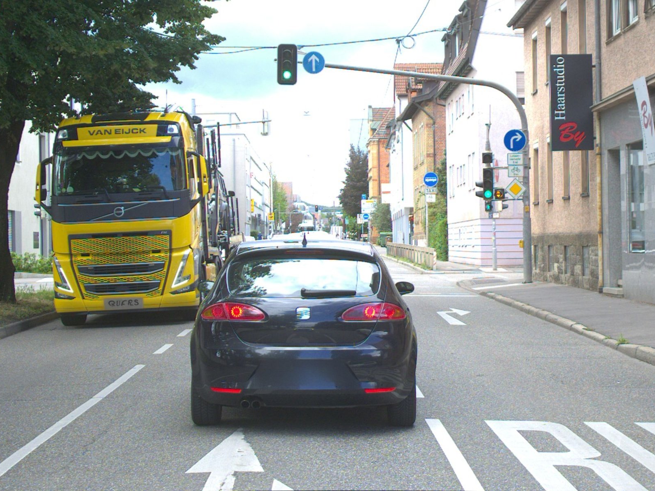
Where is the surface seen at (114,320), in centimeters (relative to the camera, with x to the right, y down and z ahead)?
(-392, 138, 2580)

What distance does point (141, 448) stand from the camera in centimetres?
988

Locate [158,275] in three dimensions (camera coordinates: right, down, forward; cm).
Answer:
(-288, 50, 2393)

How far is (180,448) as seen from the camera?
9956 millimetres

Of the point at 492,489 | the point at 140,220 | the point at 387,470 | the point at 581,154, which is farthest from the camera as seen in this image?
the point at 581,154

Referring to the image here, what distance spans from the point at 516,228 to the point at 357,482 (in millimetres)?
43899

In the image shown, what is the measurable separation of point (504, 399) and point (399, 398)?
3193mm

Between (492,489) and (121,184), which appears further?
(121,184)

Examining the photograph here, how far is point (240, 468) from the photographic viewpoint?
356 inches

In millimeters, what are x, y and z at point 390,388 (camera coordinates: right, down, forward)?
(452, 1024, 10074)

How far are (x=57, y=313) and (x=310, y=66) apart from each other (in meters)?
12.5

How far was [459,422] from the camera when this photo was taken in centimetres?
1140

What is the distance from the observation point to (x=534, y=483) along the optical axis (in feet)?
28.2

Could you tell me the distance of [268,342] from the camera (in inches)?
395

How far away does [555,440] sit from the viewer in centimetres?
1040

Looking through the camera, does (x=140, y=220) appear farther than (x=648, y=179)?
No

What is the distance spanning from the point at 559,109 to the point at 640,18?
9.33 m

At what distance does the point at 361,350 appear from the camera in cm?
1004

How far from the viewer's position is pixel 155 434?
35.0ft

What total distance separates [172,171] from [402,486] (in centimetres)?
1815

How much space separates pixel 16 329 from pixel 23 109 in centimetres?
459

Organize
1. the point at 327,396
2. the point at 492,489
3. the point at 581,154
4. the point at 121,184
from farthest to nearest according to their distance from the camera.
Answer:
the point at 581,154, the point at 121,184, the point at 327,396, the point at 492,489

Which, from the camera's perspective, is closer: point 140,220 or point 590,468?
point 590,468
